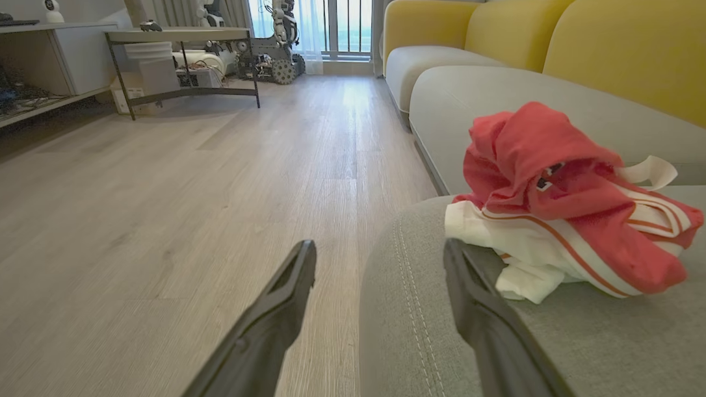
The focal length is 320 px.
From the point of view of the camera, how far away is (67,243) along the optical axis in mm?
923

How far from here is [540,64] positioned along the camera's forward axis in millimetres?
1476

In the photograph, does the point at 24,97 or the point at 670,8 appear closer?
the point at 670,8

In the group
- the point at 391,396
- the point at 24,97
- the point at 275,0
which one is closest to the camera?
the point at 391,396

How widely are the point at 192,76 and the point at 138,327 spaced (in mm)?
2256

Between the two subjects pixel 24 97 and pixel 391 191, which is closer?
pixel 391 191

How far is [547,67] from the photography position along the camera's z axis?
1383mm

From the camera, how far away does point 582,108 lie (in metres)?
0.72

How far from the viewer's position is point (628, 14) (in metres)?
0.94

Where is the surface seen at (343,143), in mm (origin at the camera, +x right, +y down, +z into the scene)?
(-44, -263, 1572)

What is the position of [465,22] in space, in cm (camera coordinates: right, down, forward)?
(85.5, -133.8, 238.0)

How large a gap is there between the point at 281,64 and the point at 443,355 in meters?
3.10

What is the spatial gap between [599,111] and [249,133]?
1.52 metres

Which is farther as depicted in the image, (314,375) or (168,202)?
(168,202)

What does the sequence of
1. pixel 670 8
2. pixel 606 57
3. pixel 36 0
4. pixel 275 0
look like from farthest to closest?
pixel 275 0
pixel 36 0
pixel 606 57
pixel 670 8

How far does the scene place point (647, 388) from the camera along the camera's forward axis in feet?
0.52

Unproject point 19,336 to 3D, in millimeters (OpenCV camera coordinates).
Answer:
(-658, 272, 654)

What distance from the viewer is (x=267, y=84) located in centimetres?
289.2

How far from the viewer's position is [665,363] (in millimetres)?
167

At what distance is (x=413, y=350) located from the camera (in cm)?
22.8

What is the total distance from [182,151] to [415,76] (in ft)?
3.79

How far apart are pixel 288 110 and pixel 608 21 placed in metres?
1.72

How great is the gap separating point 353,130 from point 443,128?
85.8 centimetres
